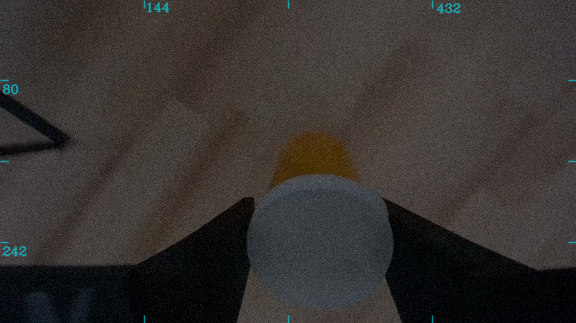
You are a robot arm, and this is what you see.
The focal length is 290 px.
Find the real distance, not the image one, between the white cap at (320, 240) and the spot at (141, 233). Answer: 0.239 m
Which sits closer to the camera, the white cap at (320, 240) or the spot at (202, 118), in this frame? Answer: the white cap at (320, 240)
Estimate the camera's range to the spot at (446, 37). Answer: 0.248 m
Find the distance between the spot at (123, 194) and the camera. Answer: 0.263 m
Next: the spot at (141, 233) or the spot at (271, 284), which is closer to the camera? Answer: the spot at (271, 284)
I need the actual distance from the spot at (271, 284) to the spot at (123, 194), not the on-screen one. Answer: 0.225 m
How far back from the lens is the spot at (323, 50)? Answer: 0.246 m
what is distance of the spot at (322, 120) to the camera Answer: 0.257 m
